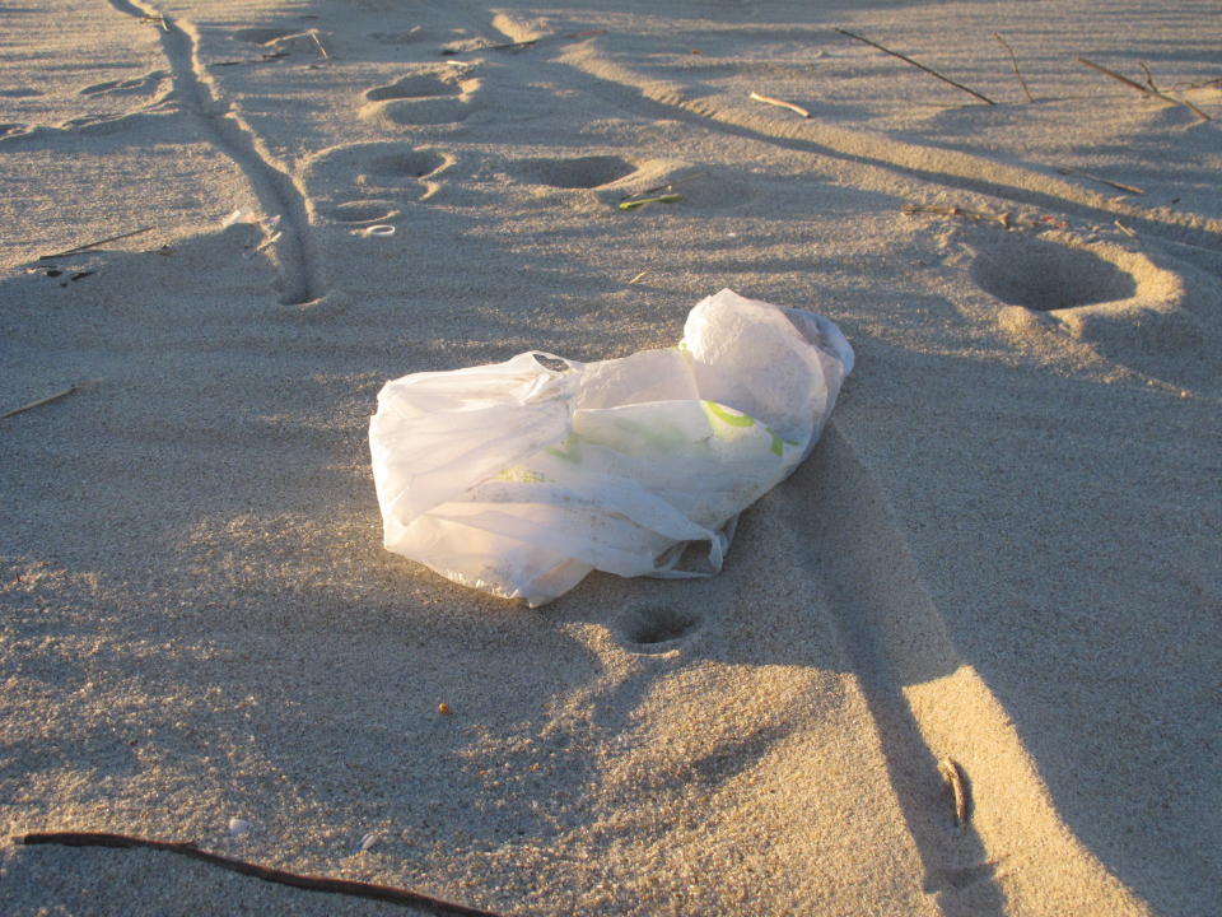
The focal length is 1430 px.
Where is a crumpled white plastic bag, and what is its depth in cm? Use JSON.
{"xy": [602, 450], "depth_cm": 98.0}
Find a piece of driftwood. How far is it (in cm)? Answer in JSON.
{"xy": [917, 65], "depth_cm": 156.4}
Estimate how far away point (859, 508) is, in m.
0.996
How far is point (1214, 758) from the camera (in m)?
0.850
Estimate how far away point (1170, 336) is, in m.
1.137
